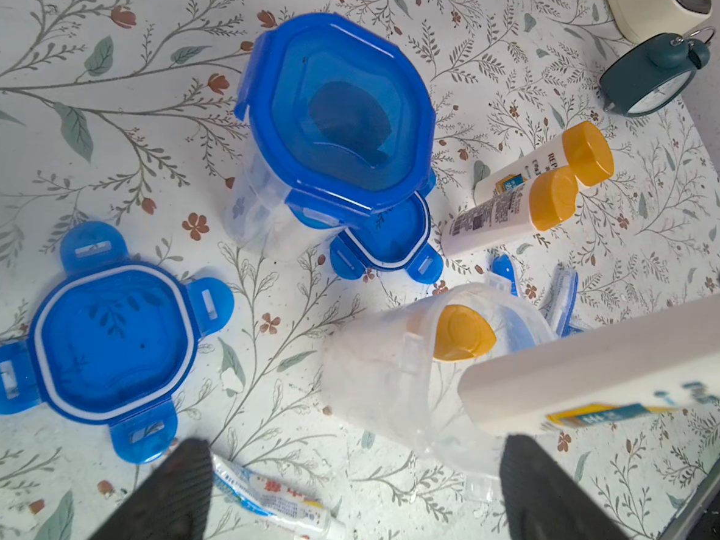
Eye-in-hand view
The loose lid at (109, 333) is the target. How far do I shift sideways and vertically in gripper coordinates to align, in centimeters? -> 14.8 to the left, 7.0 down
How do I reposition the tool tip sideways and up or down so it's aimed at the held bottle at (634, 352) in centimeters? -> 7.6 to the right, 0.6 up
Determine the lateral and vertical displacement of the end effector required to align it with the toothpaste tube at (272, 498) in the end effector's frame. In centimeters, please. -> 5.7 to the left, 16.0 down
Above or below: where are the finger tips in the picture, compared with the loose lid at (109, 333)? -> below
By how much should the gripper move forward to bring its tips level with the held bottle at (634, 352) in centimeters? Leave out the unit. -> 2.6
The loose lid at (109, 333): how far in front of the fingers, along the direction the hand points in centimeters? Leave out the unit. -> 12.2
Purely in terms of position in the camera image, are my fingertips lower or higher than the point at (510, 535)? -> higher
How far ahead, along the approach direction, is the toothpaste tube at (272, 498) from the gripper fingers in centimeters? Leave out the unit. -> 8.8
